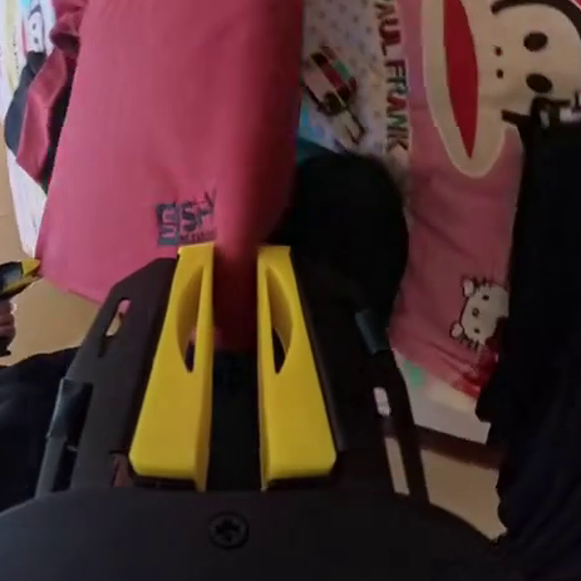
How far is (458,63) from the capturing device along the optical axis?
0.253 m

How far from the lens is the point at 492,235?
0.992 feet

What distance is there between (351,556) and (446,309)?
34.3cm

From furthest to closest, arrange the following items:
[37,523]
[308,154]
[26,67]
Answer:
[26,67] → [308,154] → [37,523]

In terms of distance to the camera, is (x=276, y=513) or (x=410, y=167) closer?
(x=276, y=513)

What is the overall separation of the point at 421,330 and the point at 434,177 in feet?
0.534

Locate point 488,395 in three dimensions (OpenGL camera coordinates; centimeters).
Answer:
(18.1, -9.5, -28.8)

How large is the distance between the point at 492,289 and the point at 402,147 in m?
0.161

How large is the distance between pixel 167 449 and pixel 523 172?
1.103 feet

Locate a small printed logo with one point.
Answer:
[186,222]

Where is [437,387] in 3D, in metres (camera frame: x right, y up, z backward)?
(0.173, -0.112, -0.390)

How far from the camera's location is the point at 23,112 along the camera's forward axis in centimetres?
57.1

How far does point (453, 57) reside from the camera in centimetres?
25.3

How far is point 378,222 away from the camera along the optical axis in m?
0.328

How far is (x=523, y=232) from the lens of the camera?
0.257m

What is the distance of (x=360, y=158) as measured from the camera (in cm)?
33.5

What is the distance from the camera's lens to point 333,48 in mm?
306

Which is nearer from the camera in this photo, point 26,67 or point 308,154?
point 308,154
